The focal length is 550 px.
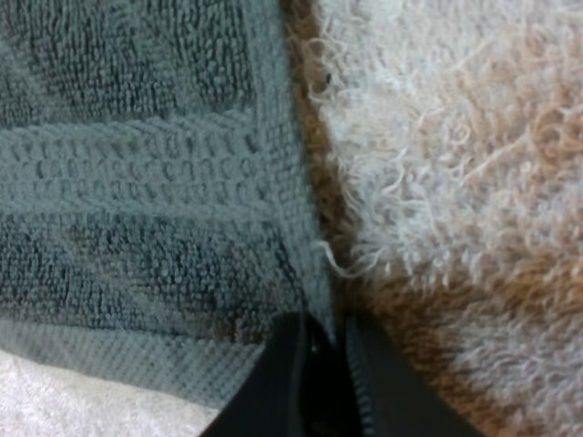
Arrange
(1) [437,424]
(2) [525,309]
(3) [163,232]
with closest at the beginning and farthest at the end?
(1) [437,424] → (2) [525,309] → (3) [163,232]

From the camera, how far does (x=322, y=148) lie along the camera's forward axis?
10.5cm

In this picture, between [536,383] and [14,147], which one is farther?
[14,147]

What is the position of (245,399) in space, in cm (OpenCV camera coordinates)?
(-0.7, 2.4, 7.7)

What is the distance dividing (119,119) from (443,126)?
77mm

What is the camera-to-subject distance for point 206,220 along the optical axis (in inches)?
5.01

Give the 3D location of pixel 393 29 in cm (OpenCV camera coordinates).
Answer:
(1.6, -3.4, 9.6)

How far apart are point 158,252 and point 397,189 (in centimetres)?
6.6

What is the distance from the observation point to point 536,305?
0.317 ft

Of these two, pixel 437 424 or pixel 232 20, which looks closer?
pixel 437 424

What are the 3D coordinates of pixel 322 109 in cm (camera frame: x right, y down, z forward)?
(0.5, -2.3, 10.7)

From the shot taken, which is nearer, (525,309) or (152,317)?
(525,309)

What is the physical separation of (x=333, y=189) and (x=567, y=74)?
0.043 metres

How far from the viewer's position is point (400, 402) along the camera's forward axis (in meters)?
0.074

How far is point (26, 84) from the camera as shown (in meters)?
0.140

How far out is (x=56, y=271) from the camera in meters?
0.158

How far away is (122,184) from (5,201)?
4.6cm

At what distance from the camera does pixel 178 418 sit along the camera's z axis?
15.8 centimetres

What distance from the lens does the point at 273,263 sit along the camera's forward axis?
0.398 feet

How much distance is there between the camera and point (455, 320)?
0.106 meters

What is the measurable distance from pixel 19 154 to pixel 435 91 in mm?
112

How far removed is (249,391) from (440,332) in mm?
46

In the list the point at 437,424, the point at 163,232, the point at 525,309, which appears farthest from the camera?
the point at 163,232
